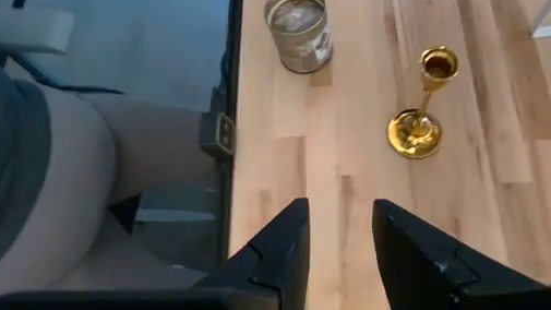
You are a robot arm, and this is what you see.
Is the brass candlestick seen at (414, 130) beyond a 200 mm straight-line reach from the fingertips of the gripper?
Yep.
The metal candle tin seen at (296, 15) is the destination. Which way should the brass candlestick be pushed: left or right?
Left.
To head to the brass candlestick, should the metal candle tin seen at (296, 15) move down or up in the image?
Down.
